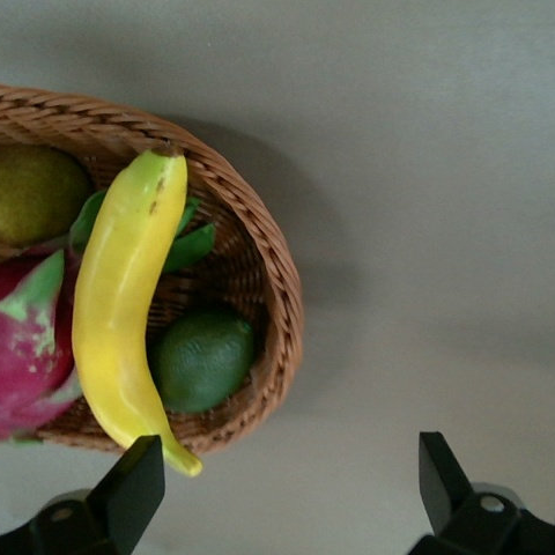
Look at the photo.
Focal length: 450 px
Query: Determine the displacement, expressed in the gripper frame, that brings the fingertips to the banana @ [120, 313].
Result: left by 97 mm, up by 31 mm, forward by 84 mm
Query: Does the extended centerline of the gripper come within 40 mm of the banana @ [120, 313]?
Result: no
